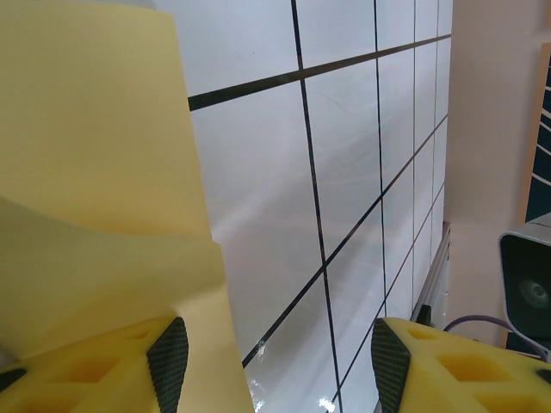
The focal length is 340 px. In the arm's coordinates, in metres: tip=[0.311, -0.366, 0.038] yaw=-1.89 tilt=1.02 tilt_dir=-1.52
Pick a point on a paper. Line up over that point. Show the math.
Paper: pixel (95, 172)
Going straight down, the gripper lands at: (199, 306)
Offset right in the picture ≈ -0.032 m
Offset up in the picture ≈ 0.044 m
Picture right, in the arm's axes = (cos(yaw), sin(yaw)) = (cos(-1.89), sin(-1.89)) = (-0.314, -0.949)
Picture up, in the arm's axes = (-sin(yaw), cos(yaw)) = (0.949, -0.314)
Move = offset right · picture right + offset up · picture up = -0.032 · (-0.314, -0.949) + 0.044 · (0.949, -0.314) = (0.052, 0.017) m
New position = tip + move = (0.311, -0.366) + (0.052, 0.017) = (0.363, -0.349) m
Length of the move = √(0.052² + 0.017²) = 0.055 m
Already lined up (within 0.02 m)? 0.055 ≥ 0.02, so no
